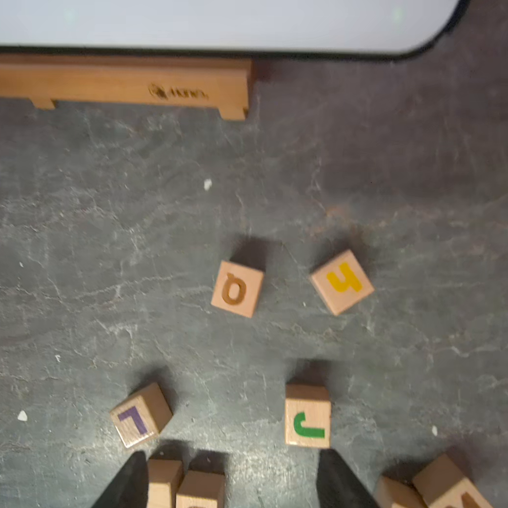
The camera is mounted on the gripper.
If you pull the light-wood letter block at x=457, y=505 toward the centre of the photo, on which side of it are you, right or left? Left.
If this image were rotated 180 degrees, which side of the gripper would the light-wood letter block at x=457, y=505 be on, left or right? Left.
